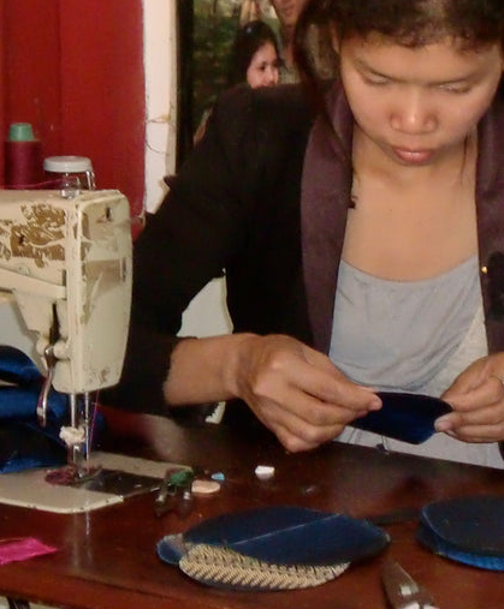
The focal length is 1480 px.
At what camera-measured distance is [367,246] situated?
5.39ft

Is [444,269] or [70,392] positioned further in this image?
[444,269]

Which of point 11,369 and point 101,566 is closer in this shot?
point 101,566

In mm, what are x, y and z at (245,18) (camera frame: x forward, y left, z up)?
(2324, 10, 454)

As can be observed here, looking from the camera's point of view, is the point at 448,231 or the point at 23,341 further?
the point at 23,341

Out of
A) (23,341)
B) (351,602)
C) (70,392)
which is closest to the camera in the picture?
(351,602)

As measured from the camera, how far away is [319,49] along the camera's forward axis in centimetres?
161

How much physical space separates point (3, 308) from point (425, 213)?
691 millimetres

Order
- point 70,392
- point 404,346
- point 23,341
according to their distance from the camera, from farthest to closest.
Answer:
point 23,341 → point 404,346 → point 70,392

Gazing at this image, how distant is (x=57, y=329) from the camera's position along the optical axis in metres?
1.32

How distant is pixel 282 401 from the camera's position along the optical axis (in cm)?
140

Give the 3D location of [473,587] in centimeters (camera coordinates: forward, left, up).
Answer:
(110, -16, -21)

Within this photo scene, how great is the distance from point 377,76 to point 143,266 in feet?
1.28

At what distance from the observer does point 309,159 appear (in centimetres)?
164

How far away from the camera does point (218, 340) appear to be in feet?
5.09

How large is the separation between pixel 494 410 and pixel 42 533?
43 centimetres

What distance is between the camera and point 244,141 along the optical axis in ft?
5.48

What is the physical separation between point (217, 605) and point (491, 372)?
419mm

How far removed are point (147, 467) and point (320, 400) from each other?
18 centimetres

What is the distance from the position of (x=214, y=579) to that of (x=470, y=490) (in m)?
0.33

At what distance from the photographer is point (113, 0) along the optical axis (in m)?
2.34

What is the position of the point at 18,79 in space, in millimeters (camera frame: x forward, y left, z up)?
(2381, 378, 364)

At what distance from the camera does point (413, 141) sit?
144 centimetres
